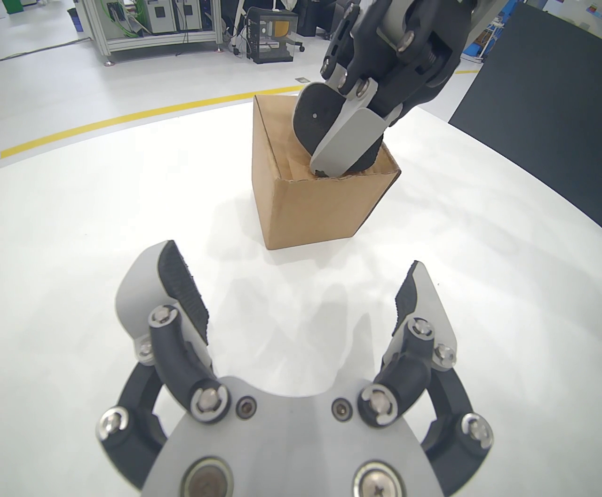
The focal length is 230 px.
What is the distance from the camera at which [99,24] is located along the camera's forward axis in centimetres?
166.4

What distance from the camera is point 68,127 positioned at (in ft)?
4.32

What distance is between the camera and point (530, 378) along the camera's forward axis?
15.2 cm

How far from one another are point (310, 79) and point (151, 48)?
5.761 ft

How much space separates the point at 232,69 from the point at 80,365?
2716 mm

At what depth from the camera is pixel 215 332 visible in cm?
15.0

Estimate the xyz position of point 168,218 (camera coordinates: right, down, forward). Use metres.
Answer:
(-0.113, -0.030, 0.201)

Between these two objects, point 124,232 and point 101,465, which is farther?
point 124,232

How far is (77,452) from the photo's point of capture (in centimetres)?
10.4

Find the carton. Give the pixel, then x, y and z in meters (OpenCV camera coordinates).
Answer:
[310,207], at (0.012, -0.030, 0.155)

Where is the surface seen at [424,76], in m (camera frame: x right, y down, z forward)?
(0.057, -0.076, 0.092)

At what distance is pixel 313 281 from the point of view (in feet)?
0.59

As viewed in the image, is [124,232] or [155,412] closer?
[155,412]

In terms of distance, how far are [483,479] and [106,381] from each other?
0.760 feet

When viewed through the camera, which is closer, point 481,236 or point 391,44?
point 391,44

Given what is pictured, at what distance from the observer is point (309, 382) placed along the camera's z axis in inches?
5.47

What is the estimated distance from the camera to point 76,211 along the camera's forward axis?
0.634 feet

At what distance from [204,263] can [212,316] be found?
4.5 centimetres
